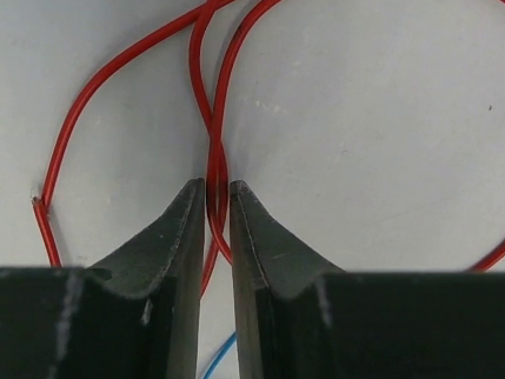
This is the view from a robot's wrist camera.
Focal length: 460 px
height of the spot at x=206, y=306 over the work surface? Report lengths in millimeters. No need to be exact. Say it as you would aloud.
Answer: Zero millimetres.
